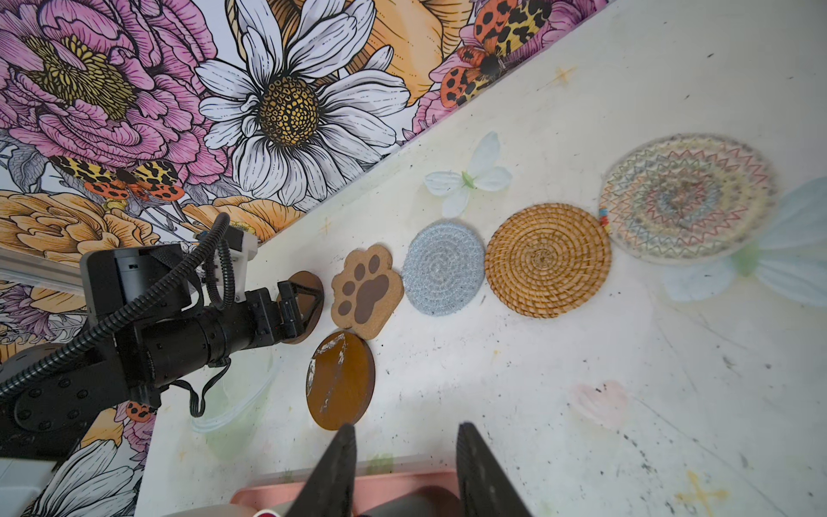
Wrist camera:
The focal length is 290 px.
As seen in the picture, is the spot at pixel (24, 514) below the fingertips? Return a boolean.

true

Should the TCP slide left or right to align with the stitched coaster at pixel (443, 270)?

right

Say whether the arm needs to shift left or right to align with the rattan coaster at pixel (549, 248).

right

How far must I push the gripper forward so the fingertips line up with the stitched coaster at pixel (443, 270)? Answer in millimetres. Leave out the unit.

233

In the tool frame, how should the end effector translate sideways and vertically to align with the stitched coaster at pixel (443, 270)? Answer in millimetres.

right: 47; down: 58

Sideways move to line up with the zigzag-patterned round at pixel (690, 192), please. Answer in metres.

right: 0.228

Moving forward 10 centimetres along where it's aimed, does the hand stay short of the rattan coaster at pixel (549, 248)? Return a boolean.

true

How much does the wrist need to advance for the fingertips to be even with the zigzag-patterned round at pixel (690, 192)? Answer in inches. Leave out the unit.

6.6

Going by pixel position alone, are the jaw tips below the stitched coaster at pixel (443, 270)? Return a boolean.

true

